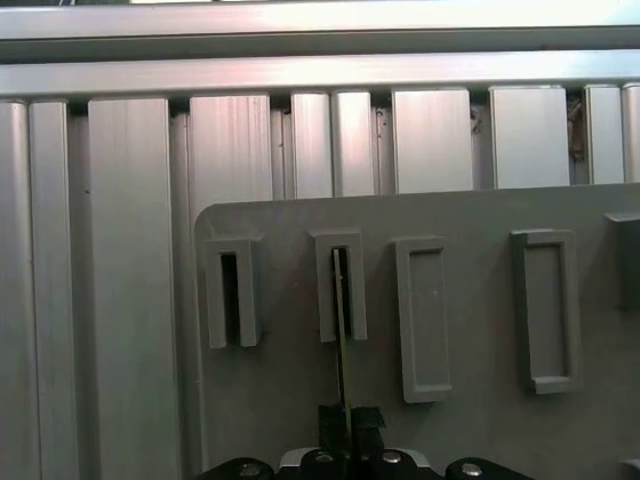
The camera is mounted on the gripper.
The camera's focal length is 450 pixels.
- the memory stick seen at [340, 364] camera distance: 6.2 in.
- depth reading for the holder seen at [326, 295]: 6.1 in.
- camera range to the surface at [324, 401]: 6.6 in.
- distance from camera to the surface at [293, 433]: 6.6 in.
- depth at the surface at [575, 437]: 6.7 in.
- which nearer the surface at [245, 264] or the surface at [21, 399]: The surface at [245, 264].
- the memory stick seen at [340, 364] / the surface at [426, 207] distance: 2.6 in.
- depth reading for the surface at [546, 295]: 6.4 in.
